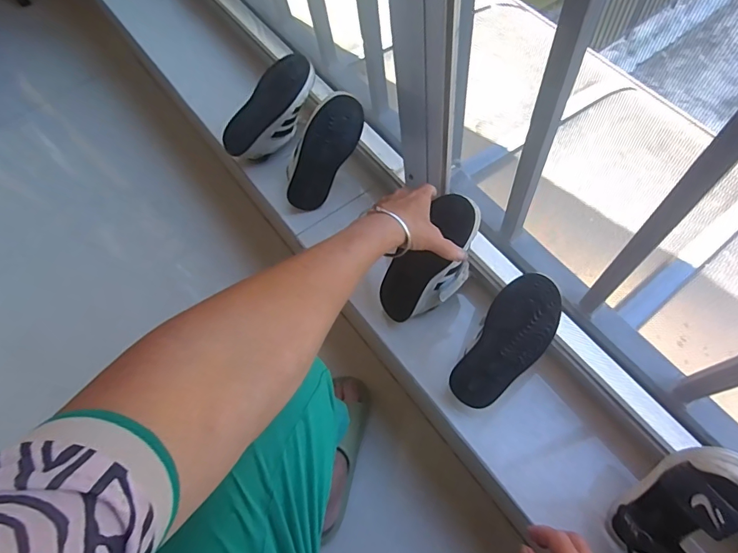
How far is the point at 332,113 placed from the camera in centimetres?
62.8

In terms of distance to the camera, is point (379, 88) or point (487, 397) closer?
point (487, 397)

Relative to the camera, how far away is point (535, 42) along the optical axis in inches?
66.87

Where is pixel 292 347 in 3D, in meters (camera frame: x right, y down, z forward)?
(-0.049, 0.048, 0.298)

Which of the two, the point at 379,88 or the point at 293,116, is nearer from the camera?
the point at 379,88

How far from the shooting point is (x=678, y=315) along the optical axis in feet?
3.49

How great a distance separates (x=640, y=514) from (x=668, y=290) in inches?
31.39

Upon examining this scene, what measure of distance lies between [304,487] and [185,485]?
12.1 centimetres

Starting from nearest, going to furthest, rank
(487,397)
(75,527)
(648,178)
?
(75,527)
(487,397)
(648,178)

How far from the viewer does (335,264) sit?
0.34 m

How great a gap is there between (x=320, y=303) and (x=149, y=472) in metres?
0.15

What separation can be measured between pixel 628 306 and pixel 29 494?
3.746 feet

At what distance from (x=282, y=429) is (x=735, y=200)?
154.4 centimetres

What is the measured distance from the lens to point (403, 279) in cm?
57.5

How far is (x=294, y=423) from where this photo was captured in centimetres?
33.0

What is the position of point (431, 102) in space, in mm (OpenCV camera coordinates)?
(66, -178, 450)

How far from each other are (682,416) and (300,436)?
389 millimetres

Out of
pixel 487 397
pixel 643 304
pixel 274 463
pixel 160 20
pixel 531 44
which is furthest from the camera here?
pixel 531 44

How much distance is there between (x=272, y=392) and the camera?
289mm

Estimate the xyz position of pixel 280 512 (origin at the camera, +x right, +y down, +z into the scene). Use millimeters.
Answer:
(-62, 170, 320)

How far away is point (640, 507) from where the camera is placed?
0.43 meters

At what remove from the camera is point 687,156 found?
1.32 metres

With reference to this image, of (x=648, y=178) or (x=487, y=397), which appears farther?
(x=648, y=178)
